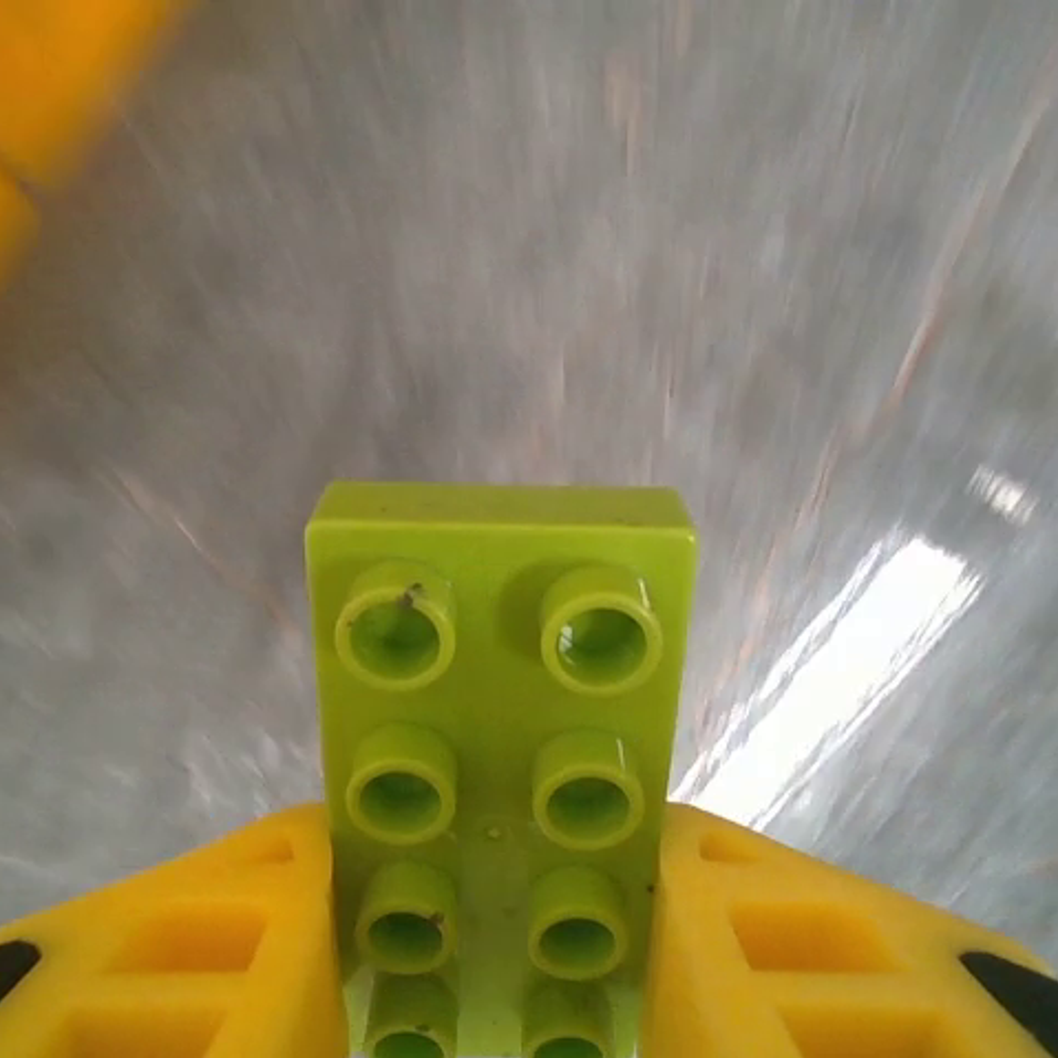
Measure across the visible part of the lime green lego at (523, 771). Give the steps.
Real size ≈ 3.0 cm
Edges: (325, 771), (668, 771)
Apparent size = 668 − 325 = 343 px
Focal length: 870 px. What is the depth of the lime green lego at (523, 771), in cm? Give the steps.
Distance = focal length × real size ÷ apparent size = 870 × 3.0 ÷ 343 = 7.6 cm
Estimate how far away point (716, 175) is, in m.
0.152
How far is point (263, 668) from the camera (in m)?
0.160
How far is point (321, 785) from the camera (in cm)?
16.3
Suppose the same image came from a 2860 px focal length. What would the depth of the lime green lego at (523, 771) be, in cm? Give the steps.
Distance = focal length × real size ÷ apparent size = 2860 × 3.0 ÷ 343 = 25.0 cm
